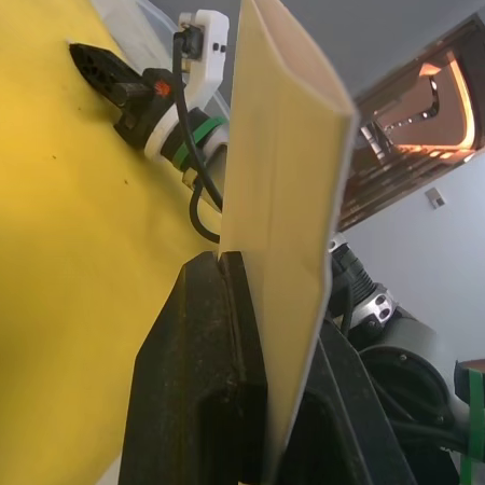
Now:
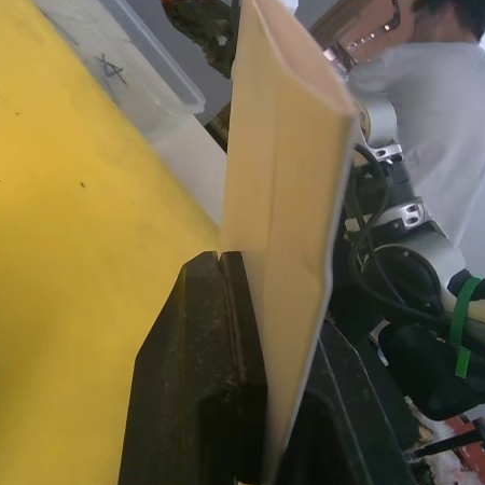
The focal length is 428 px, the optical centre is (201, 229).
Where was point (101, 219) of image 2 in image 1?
[138, 217]
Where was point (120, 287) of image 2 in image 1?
[146, 280]
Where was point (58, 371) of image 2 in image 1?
[79, 336]
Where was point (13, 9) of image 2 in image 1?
[87, 27]
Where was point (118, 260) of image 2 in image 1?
[147, 256]
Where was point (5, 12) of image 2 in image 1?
[81, 28]
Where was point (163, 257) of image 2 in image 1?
hidden
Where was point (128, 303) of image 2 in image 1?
[152, 297]
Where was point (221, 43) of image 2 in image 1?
hidden
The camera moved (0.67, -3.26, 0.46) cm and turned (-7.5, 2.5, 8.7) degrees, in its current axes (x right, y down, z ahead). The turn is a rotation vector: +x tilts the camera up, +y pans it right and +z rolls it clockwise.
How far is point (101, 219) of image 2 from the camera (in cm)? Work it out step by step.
Same point in image 1: (138, 217)
Lens distortion: small
Corrected for the turn = (138, 217) rotated by (7.5, -2.5, -8.7) degrees = (113, 172)
Disparity in y = 172 - 219 = -47 px
Pixels from centre = 172 - 229 = -57 px
Depth = (focal length * move down - pixels from centre * move ahead) / disparity = (428 * (-3.26) - (-57) * 0.46) / (-47) = (-1395.28 - (-26.22)) / (-47) = -1369.06 / (-47) = 29.1 cm
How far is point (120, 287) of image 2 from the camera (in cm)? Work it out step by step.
Same point in image 1: (146, 280)
Lens distortion: small
Corrected for the turn = (146, 280) rotated by (7.5, -2.5, -8.7) degrees = (132, 233)
Disparity in y = 233 - 287 = -54 px
Pixels from centre = 233 - 229 = 4 px
Depth = (focal length * move down - pixels from centre * move ahead) / disparity = (428 * (-3.26) - 4 * 0.46) / (-54) = (-1395.28 - 1.84) / (-54) = -1397.12 / (-54) = 25.9 cm
